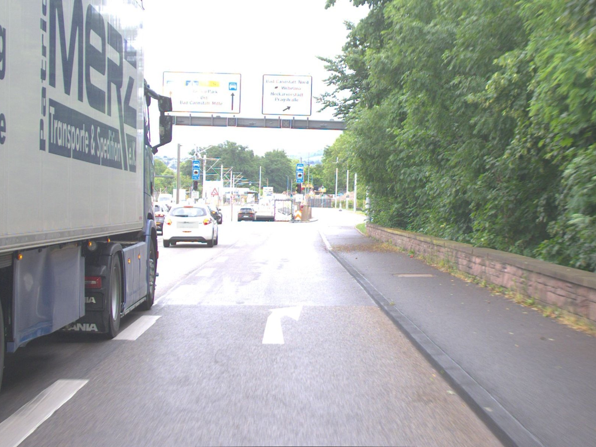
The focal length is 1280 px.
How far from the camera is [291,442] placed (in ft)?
26.9

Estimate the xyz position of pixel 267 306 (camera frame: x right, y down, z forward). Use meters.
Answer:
(-0.44, 1.18, 18.33)

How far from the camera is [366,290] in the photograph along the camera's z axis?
2180 centimetres

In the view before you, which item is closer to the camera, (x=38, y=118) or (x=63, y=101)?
(x=38, y=118)

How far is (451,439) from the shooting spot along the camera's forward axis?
825cm

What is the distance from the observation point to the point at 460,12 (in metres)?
24.3

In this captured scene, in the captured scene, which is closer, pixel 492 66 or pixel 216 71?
pixel 492 66

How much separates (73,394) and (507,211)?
616 inches

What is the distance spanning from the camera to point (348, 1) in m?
39.8

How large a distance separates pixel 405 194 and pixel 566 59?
29.6m

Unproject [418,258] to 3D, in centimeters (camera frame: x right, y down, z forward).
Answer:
(297, 86, 3134)

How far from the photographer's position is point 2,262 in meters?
8.20

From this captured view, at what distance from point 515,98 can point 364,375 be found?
10499 millimetres

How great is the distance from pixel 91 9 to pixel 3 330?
361 centimetres

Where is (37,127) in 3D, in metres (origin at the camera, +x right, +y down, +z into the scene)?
(-1.85, -0.68, 9.06)

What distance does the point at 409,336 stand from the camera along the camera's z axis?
14.7m

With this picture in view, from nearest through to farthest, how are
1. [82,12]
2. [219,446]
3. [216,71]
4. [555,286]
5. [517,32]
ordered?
[219,446]
[82,12]
[555,286]
[517,32]
[216,71]

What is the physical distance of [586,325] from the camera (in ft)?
48.1

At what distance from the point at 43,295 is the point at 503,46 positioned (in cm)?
1660

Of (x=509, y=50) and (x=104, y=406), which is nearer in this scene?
(x=104, y=406)

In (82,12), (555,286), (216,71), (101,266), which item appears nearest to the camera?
(82,12)

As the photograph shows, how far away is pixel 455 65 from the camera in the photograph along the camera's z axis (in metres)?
26.0

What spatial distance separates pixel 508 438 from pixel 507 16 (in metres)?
17.3
